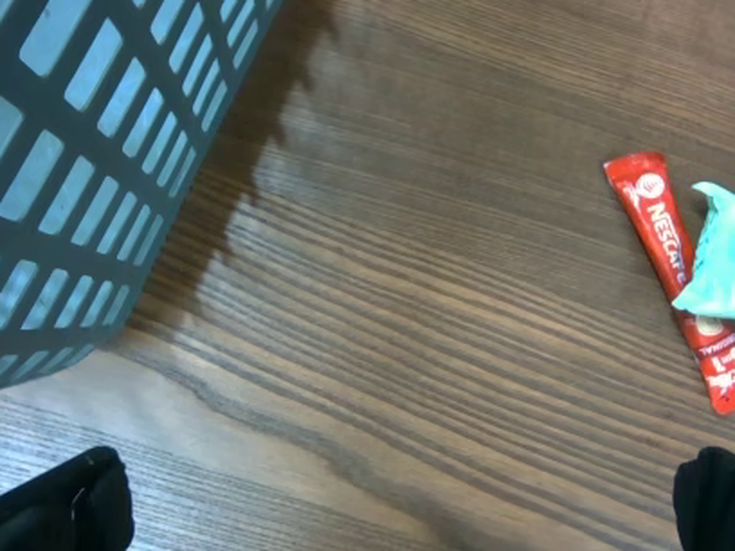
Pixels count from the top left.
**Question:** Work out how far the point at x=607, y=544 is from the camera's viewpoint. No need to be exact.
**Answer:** 30 centimeters.

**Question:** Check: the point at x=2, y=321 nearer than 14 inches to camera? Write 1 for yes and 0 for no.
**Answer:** 1

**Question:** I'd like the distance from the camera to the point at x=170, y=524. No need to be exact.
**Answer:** 31 centimeters.

